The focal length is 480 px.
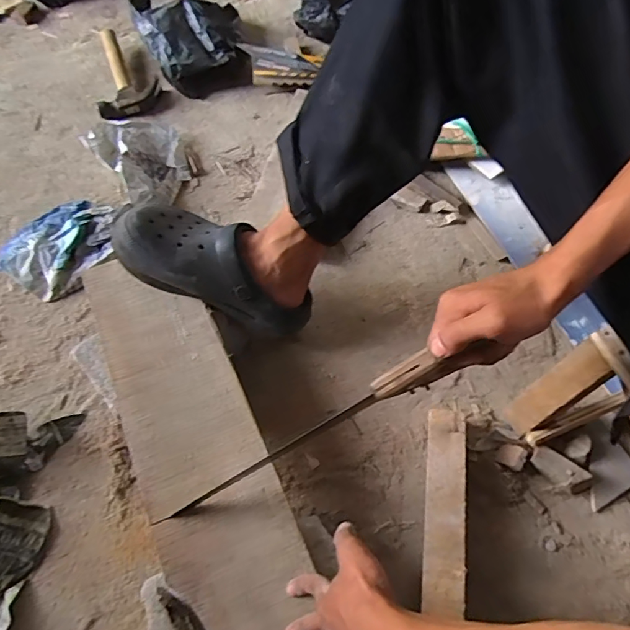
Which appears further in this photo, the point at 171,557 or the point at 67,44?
the point at 67,44

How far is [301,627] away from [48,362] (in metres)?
0.496

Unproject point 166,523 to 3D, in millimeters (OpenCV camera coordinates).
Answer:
(-162, 227, 525)

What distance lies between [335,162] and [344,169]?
12 mm

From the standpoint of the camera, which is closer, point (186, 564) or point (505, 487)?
point (186, 564)

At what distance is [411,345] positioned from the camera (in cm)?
70.3

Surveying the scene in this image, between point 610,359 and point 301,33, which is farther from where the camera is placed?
point 301,33

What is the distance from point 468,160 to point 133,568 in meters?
0.788

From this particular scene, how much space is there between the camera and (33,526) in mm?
597

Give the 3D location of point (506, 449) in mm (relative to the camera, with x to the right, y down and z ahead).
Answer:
(253, 177, 625)

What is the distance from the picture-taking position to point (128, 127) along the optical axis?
0.841 meters

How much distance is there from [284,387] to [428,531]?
259 millimetres

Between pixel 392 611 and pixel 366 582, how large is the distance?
43mm

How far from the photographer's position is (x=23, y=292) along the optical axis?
74.3 centimetres

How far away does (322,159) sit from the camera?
512 mm

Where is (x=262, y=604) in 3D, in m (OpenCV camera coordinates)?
(-0.054, 0.297, 0.492)

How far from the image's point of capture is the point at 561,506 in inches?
23.75

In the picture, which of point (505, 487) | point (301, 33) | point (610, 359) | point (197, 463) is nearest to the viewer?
point (610, 359)

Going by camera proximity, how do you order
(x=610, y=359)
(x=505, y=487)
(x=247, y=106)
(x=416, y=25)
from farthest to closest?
(x=247, y=106) > (x=505, y=487) > (x=610, y=359) > (x=416, y=25)

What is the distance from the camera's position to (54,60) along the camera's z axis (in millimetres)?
989

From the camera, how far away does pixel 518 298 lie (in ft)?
1.169

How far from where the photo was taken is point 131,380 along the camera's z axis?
59.5 cm

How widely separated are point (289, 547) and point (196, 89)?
0.819 meters
